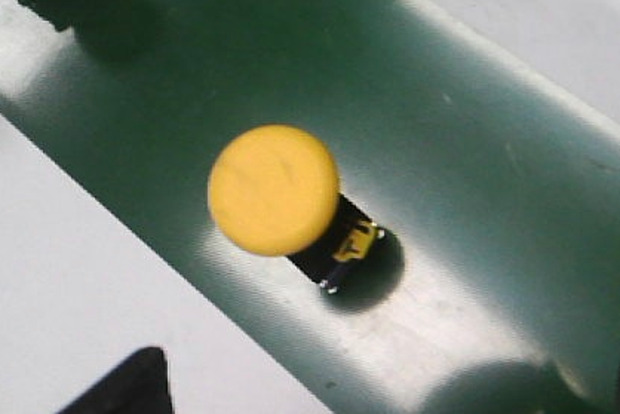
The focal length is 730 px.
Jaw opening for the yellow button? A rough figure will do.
0.03 m
